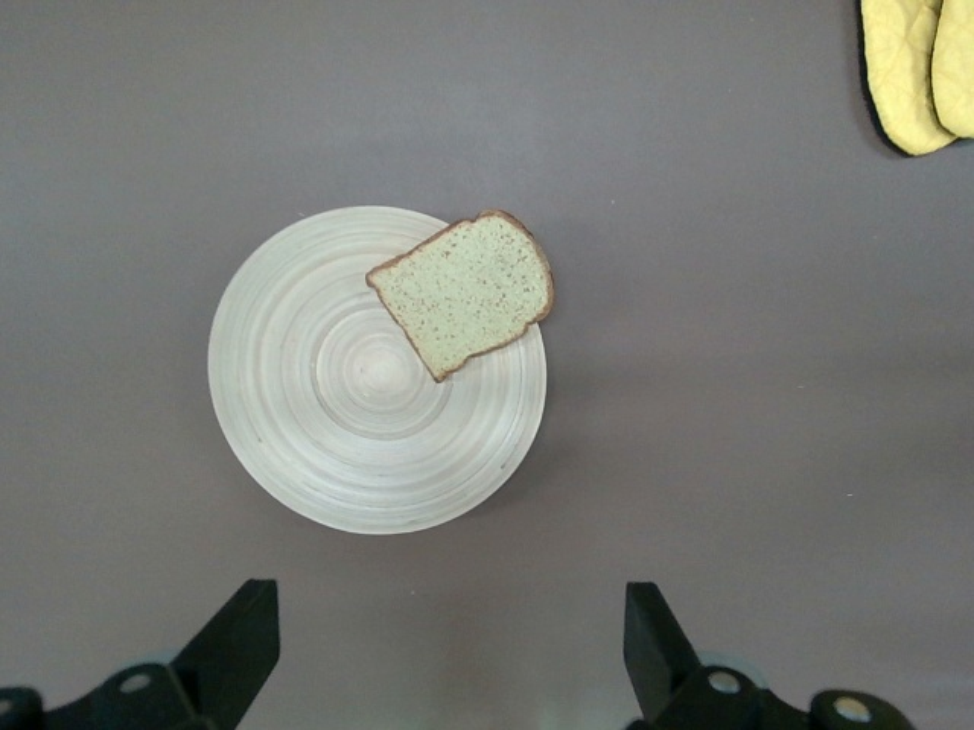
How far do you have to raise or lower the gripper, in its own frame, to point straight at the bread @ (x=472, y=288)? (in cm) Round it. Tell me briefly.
It's 10 centimetres up in the gripper's frame.

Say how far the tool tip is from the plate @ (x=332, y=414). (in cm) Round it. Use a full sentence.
The gap from the gripper tips to the plate @ (x=332, y=414) is around 42 centimetres.

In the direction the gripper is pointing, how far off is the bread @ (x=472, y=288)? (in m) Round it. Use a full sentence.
Ignoring sideways offset, the bread @ (x=472, y=288) is ahead of the fingertips along the tool axis by 0.34 metres.

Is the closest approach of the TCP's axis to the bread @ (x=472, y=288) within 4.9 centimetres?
no

